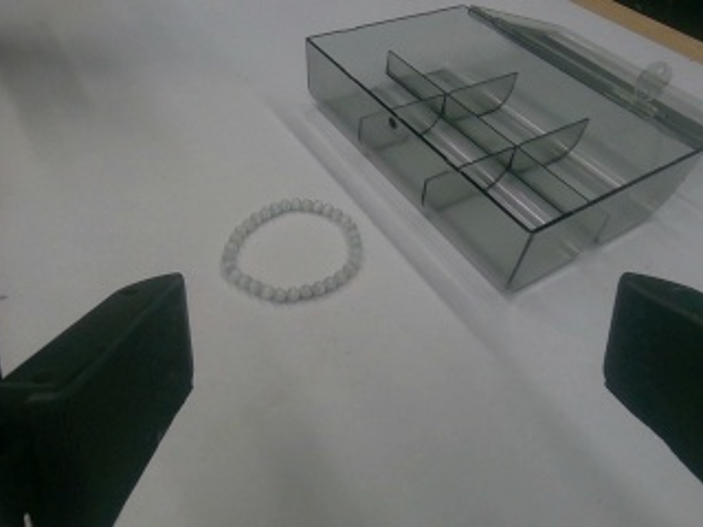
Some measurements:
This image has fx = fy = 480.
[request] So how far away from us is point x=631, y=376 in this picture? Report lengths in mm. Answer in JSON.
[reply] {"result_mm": 89}
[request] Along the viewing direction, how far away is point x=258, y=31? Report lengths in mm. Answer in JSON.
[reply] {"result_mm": 380}
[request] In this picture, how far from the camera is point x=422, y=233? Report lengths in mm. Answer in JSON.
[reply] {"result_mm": 242}
